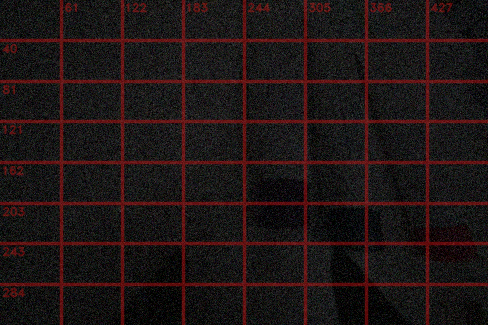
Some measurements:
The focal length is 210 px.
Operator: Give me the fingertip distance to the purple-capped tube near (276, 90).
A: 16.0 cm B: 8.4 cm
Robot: B
